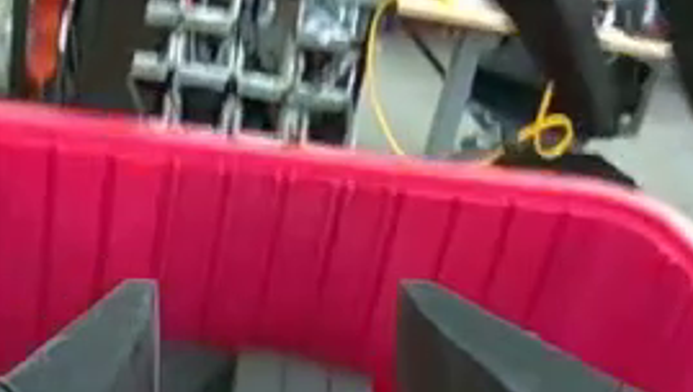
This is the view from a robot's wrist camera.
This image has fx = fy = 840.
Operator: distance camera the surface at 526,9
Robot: Depth: 271 mm.
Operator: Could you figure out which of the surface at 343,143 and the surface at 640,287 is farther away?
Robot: The surface at 343,143 is further.
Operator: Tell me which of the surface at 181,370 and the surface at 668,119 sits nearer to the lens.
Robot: Going with the surface at 181,370.
